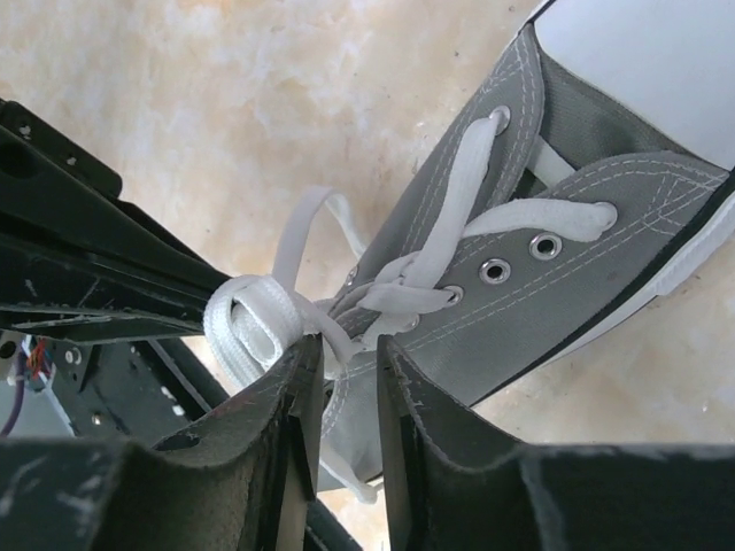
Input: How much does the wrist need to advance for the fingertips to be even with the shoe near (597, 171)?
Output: Approx. 2.8 centimeters.
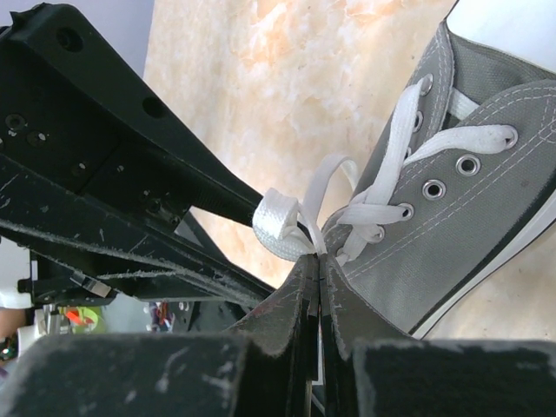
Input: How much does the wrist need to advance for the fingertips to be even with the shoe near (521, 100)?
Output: Approx. 3.6 centimeters.
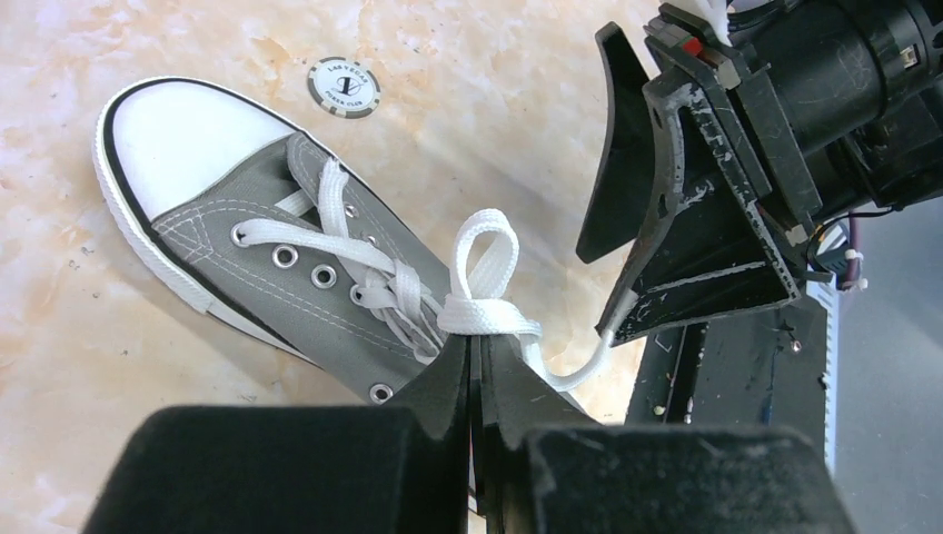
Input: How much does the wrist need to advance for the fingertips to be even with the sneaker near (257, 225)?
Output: Approx. 4.0 centimeters.
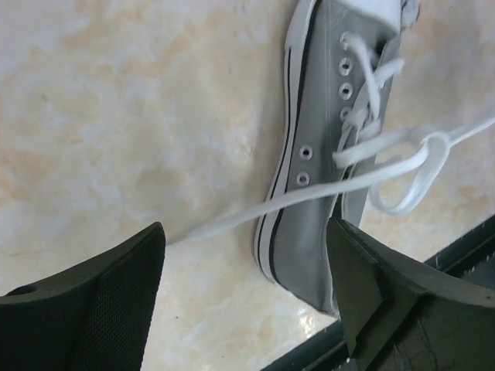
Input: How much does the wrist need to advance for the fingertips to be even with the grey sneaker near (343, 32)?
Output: Approx. 13.4 centimeters.
